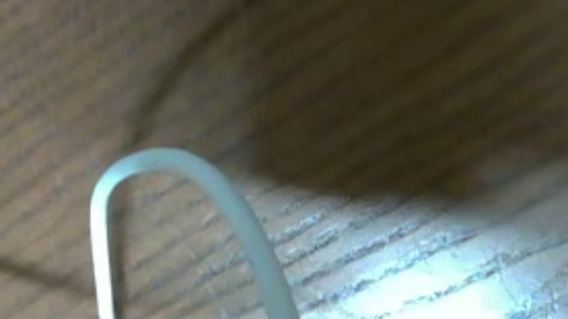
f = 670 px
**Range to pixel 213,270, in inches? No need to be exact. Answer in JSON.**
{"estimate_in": 6}

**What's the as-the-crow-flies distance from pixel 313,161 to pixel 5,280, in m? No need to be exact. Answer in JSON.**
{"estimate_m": 0.08}

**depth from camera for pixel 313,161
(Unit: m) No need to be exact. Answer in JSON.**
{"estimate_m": 0.13}

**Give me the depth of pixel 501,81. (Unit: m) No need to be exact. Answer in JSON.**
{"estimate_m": 0.12}

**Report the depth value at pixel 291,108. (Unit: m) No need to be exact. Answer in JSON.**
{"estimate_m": 0.13}

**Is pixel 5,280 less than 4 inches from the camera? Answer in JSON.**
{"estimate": false}

